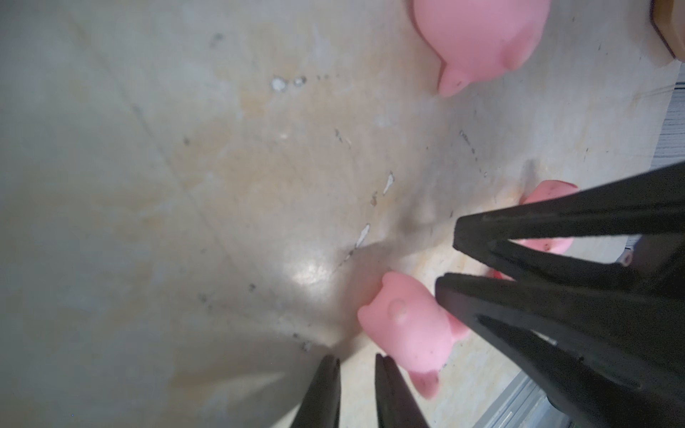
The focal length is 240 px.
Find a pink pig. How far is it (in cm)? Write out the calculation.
Position in the image: (415, 330)
Opposite edges: (390, 355), (438, 305)
Span in pixels = sqrt((438 - 390)^2 + (355 - 305)^2) = 69 px
Actual span ≈ 2.4 cm
Distance from the camera = focal length * actual span / span in pixels = 240 * 2.4 / 69 = 8.3 cm
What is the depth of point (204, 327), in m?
0.064
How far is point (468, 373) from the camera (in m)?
0.173
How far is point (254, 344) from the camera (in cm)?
7.3
